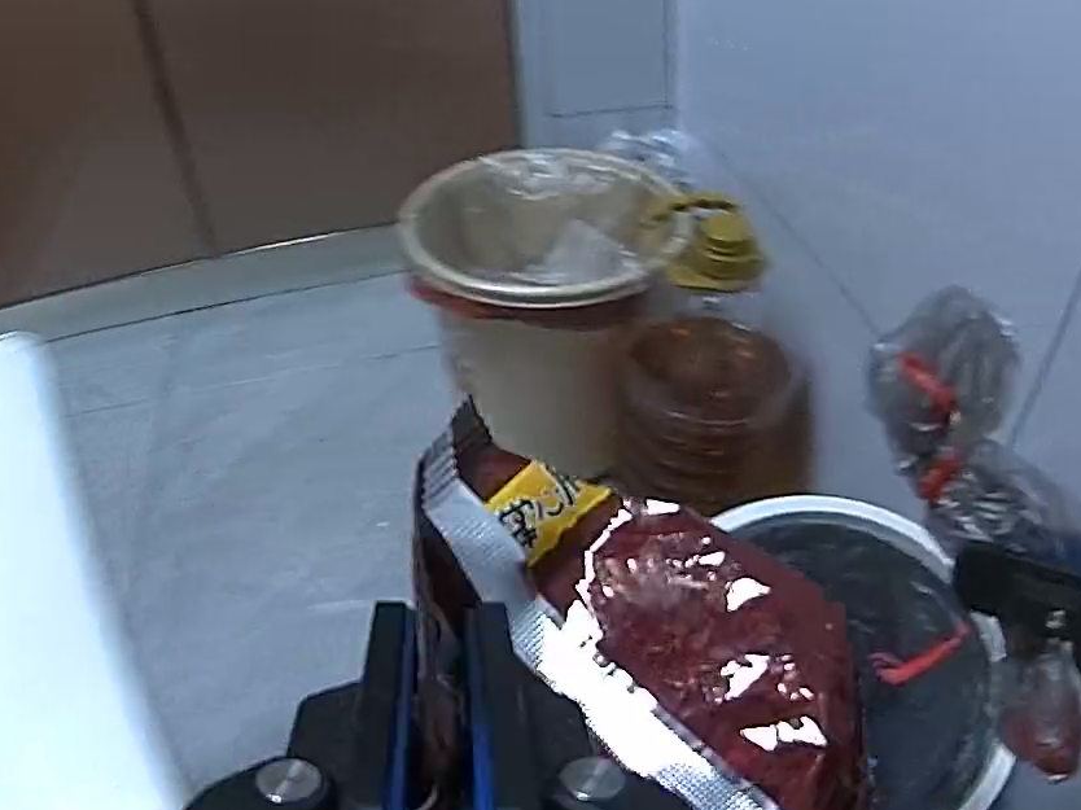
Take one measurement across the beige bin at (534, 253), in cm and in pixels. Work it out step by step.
Actual size ≈ 20.0 cm
Opposite edges: (405, 254), (625, 325)
Size in the image = √((625 - 405)² + (325 - 254)²) = 231 px
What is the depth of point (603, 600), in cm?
12.6
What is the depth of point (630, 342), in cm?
65.5
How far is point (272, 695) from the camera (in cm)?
70.0
